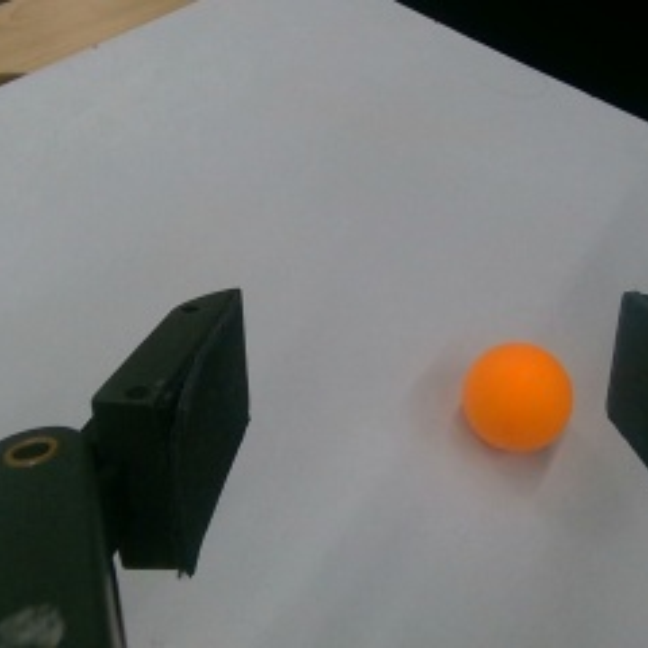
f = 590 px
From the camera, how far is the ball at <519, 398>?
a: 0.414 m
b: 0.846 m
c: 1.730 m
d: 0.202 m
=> d
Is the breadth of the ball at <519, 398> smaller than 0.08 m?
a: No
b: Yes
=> b
